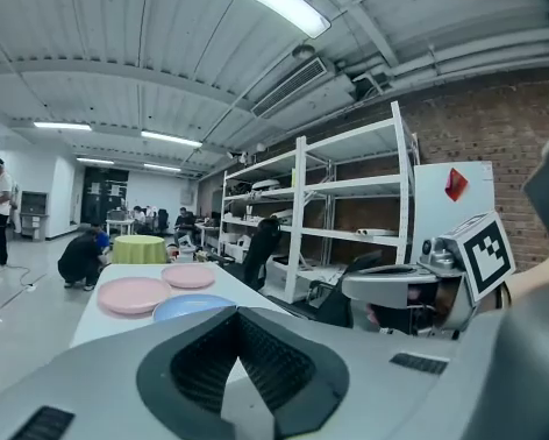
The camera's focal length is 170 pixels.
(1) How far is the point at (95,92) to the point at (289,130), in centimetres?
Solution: Roughly 326.2cm in a straight line.
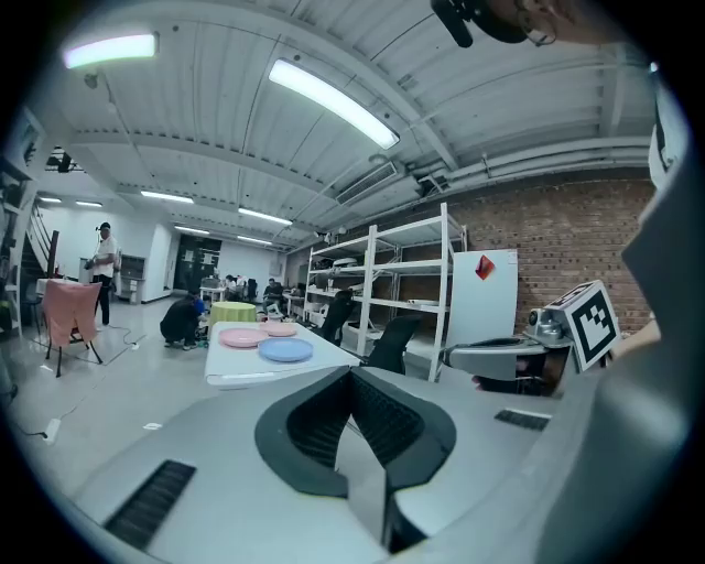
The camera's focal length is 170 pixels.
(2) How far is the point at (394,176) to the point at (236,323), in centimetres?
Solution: Roughly 232.9cm in a straight line.
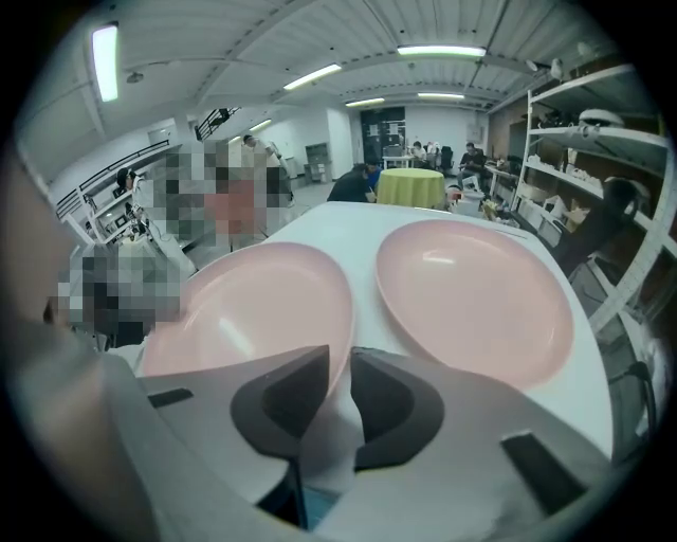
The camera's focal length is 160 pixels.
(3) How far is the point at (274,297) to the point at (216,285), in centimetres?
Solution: Roughly 9.0cm in a straight line.
